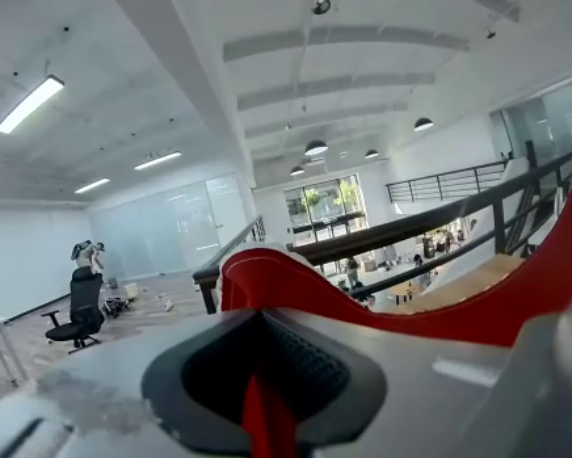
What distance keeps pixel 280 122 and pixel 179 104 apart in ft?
9.386

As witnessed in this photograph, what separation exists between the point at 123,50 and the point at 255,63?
2.132 m

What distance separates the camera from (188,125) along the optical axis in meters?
3.918

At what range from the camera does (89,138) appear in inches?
111.38

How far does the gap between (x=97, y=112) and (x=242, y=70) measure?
112.07 inches

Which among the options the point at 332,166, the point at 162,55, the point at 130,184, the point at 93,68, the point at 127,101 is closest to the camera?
the point at 162,55

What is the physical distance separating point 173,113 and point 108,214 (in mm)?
3860

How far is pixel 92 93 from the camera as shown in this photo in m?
1.846

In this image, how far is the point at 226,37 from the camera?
204.7cm

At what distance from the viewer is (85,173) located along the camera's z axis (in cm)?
392.8

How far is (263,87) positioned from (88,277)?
14.721 feet

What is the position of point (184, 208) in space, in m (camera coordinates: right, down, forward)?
(-2.778, -0.549, 4.973)

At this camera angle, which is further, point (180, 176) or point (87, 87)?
point (180, 176)

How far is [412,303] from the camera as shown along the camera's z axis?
651mm

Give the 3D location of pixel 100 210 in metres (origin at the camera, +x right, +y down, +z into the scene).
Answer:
(-5.683, -0.453, 4.537)

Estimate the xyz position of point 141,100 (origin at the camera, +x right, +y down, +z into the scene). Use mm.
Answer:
(-2600, -2357, 2594)

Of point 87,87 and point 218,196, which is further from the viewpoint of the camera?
point 218,196

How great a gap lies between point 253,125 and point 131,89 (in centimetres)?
321.1

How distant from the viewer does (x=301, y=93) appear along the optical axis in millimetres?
3919

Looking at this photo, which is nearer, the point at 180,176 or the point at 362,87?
the point at 362,87

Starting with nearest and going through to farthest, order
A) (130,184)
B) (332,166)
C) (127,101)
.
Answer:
(127,101)
(130,184)
(332,166)

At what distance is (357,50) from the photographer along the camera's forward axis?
293.9cm

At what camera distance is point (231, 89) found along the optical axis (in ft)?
10.894
